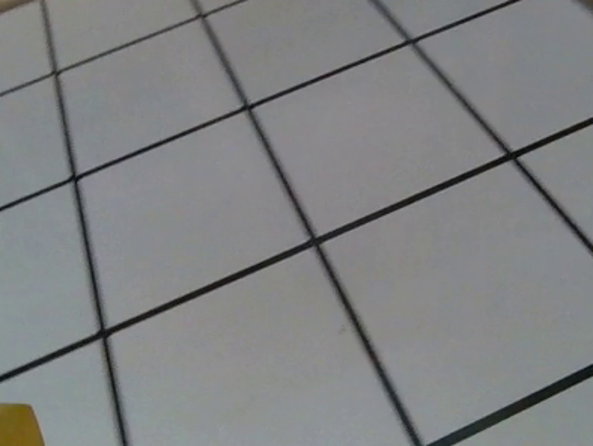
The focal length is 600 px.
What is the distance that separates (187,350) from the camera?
247 mm

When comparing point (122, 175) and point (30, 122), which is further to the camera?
point (30, 122)

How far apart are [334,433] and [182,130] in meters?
0.185

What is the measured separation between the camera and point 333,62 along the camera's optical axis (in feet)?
1.107

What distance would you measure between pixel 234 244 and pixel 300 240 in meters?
0.031

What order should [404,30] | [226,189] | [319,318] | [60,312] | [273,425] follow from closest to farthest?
[273,425], [319,318], [60,312], [226,189], [404,30]

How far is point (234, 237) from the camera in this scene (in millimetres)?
277

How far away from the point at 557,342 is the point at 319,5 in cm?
25.2

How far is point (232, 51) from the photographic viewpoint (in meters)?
0.360

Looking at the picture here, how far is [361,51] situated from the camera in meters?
0.338

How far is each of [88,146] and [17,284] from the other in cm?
8.7

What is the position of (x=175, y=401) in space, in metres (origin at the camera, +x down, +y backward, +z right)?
(0.070, -0.236, -0.047)

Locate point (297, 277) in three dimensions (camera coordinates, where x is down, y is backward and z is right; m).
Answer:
(0.024, -0.258, 0.000)

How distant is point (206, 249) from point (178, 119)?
0.305 ft

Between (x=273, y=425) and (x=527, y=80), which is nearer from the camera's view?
(x=273, y=425)

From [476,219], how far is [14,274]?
21.8 cm

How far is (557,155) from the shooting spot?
0.269 m

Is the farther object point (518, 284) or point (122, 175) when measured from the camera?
point (122, 175)

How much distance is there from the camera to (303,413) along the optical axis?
0.731 feet

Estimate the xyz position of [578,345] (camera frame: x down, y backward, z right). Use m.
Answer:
(0.046, -0.217, 0.105)

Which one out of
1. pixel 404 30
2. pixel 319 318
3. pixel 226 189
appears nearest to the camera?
pixel 319 318

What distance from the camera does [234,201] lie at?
0.290 meters

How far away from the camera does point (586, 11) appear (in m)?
0.323
